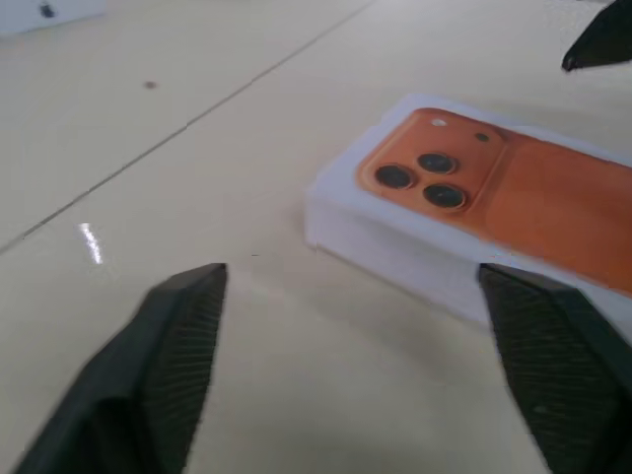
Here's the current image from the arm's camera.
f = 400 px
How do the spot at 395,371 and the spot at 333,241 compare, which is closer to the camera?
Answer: the spot at 395,371
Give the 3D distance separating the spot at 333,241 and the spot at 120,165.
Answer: around 5.1 inches
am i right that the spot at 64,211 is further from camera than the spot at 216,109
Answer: no
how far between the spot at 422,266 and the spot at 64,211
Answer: around 6.5 inches
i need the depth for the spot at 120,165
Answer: around 8.4 inches
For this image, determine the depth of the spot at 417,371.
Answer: around 5.1 inches
